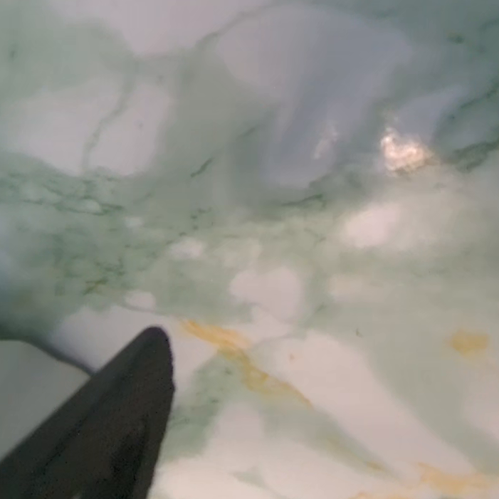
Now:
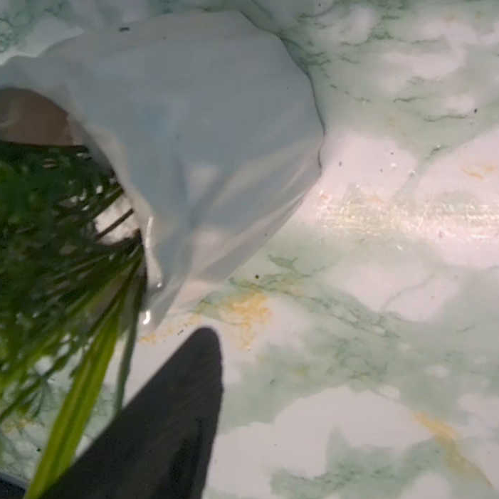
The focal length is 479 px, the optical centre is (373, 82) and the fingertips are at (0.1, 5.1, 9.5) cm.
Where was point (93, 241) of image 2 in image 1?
out of view
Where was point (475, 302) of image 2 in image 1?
[199, 122]
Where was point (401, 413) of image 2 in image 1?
[167, 328]
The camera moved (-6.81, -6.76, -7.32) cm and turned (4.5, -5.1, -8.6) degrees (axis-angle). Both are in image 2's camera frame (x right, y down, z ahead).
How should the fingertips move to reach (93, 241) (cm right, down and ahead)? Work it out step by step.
Match in image 1: out of view, so can't triangulate
Depth by eye ≈ 12.6 cm
Right of the camera ≈ -7.4 cm
Down from the camera ≈ 3.9 cm
From the fingertips = (right, down, depth) - fingertips = (-7.4, 3.9, 12.6) - (0.1, 5.1, 9.5) = (-7.5, -1.2, 3.1) cm
Between the fingers? no
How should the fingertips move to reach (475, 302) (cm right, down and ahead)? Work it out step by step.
Match in image 1: (199, 122)
Lens distortion: small
With the camera's turn undone = (199, 122) rotated by (-4.5, 5.1, 8.6) degrees = (238, 136)
Shift in x = 238 - 475 = -237 px
Pixels from centre = 238 - 373 = -135 px
Depth = (focal length * move right - pixels from centre * move ahead) / shift = (479 * (-6.81) - (-135) * (-7.32)) / (-237) = (-3261.99 - 988.2) / (-237) = -4250.19 / (-237) = 17.9 cm
Right of the camera ≈ 3.8 cm
Down from the camera ≈ 7.7 cm
From the fingertips = (right, down, depth) - fingertips = (3.8, 7.7, 17.9) - (0.1, 5.1, 9.5) = (3.7, 2.6, 8.4) cm
Between the fingers? no
